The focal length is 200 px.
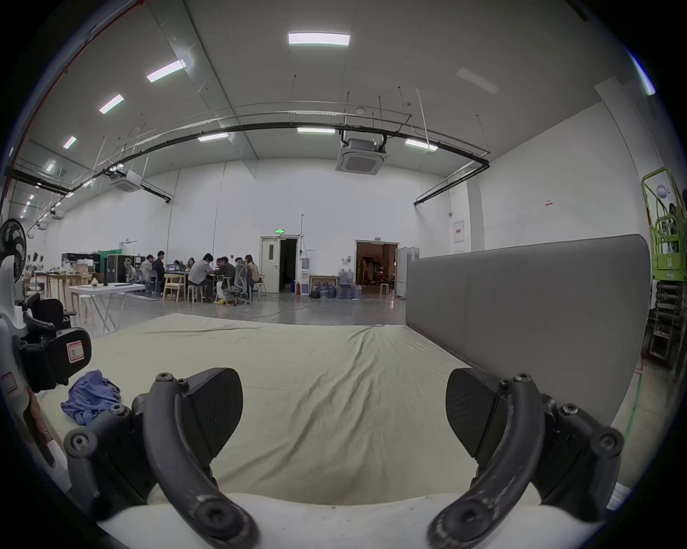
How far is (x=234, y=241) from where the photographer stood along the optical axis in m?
6.80

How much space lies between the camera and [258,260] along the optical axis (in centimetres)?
693.2

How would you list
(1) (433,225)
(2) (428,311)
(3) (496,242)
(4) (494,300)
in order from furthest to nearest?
1. (1) (433,225)
2. (3) (496,242)
3. (2) (428,311)
4. (4) (494,300)

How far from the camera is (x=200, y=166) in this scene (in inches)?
254.53

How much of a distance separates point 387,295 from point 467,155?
567.8 cm

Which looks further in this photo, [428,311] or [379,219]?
[379,219]

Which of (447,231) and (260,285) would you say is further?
(447,231)

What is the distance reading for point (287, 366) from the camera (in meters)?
0.76

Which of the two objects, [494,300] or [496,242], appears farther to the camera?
[496,242]

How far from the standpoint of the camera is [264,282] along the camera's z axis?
7.07 meters

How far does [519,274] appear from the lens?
513mm

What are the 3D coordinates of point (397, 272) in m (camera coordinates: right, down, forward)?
(2.000, -0.081, 7.361)

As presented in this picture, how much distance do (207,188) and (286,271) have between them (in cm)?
485.1

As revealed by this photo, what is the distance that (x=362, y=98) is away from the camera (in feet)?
12.55

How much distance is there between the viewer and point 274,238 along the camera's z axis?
7090 millimetres

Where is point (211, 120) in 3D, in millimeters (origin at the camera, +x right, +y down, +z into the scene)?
(-2784, -3243, 2852)

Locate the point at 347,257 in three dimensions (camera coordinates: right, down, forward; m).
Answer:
(0.140, -0.623, 7.332)

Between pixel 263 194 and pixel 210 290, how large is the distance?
422.0cm

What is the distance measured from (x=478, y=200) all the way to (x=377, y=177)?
424.5 cm

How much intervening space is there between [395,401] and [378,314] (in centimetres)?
406.6

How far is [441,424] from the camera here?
1.341 feet

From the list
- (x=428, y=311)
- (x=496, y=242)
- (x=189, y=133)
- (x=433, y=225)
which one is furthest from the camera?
(x=433, y=225)

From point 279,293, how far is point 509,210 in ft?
28.56
